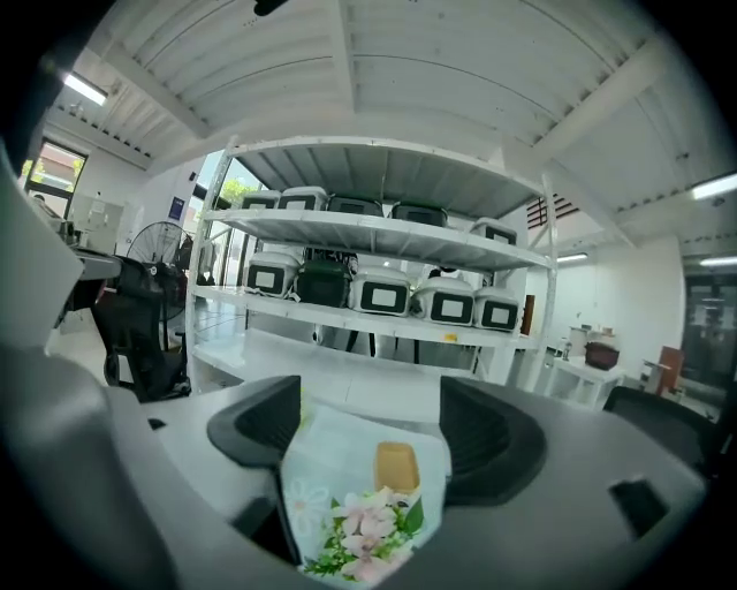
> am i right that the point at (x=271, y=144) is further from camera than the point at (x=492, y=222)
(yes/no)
No
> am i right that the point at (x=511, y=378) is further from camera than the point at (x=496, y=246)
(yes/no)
Yes
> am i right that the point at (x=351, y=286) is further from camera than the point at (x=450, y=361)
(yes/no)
No
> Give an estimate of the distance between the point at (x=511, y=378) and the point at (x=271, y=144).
158.7in
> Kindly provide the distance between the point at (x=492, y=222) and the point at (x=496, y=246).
12.4in
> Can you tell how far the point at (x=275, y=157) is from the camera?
31.8in
